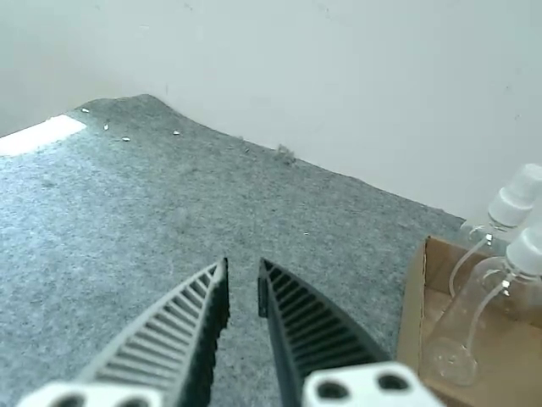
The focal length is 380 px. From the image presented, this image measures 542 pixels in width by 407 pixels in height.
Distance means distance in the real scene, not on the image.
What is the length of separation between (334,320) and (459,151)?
40.4cm

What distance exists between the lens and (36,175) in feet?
1.33

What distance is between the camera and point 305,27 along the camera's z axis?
0.44 metres

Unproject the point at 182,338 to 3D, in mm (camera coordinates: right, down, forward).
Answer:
(-21, 33, 94)

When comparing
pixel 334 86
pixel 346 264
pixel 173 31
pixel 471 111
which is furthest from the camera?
pixel 173 31

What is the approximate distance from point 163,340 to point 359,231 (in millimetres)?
341

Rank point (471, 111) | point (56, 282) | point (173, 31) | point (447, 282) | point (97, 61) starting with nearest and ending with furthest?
point (56, 282) → point (447, 282) → point (471, 111) → point (173, 31) → point (97, 61)

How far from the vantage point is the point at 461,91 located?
1.331 ft

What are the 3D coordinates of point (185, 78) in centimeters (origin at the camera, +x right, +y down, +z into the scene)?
(-11.9, -18.0, 54.4)

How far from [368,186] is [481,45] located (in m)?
0.19

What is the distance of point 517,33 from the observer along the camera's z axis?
0.36 metres

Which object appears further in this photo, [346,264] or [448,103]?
[448,103]

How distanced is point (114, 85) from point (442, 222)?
518 mm

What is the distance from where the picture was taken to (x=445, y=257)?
12.69 inches

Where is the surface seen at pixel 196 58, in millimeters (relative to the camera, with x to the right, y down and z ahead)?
(-100, -200, 522)

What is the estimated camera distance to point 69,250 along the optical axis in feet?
1.07

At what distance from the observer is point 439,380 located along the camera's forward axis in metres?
0.28

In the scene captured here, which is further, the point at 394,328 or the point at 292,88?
the point at 292,88

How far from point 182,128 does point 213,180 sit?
0.452 feet

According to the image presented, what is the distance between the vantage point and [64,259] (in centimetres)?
31.8

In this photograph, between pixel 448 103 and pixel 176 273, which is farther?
pixel 448 103

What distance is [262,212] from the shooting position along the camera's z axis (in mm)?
414

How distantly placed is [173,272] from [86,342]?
0.08m
